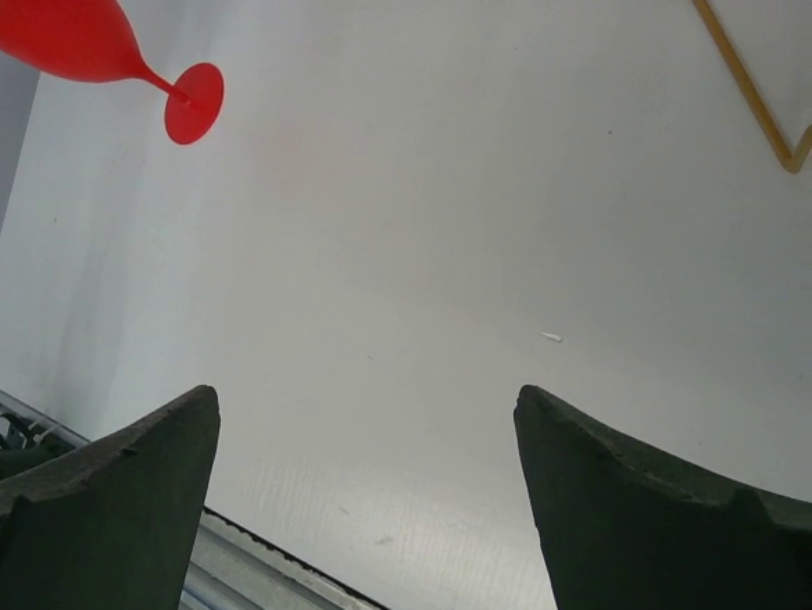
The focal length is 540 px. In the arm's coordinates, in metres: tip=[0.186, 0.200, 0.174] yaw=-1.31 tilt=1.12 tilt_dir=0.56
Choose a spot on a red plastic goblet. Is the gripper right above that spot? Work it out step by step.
Red plastic goblet: at (79, 40)
Going straight down, the gripper lands at: (530, 402)
Gap right in the picture ≈ -0.261 m
Gap up in the picture ≈ 0.241 m
Picture right, in the arm's axes = (cos(yaw), sin(yaw)) = (cos(-1.31), sin(-1.31)) = (0.258, -0.966)
Picture up, in the arm's axes = (-sin(yaw), cos(yaw)) = (0.966, 0.258)
Move = gap right × picture right + gap up × picture up = -0.261 × (0.258, -0.966) + 0.241 × (0.966, 0.258) = (0.165, 0.314) m
Goal = tip + move = (0.186, 0.200) + (0.165, 0.314) = (0.351, 0.514) m
Distance to move = √(0.165² + 0.314²) = 0.355 m
Lined up (within 0.02 m)? 0.355 ≥ 0.02, so no
